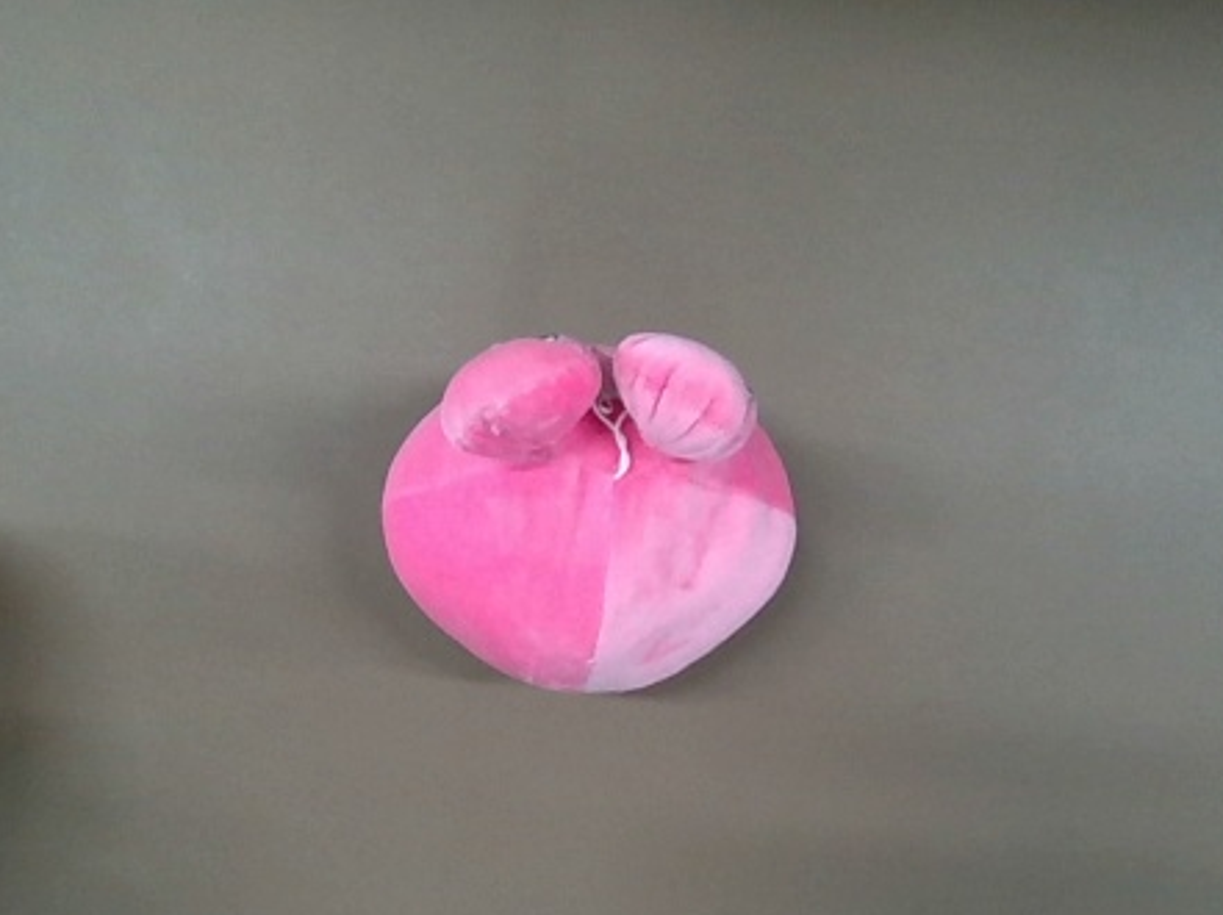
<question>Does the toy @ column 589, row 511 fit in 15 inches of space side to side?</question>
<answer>Yes</answer>
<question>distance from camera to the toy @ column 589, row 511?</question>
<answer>About 41.1 centimetres</answer>
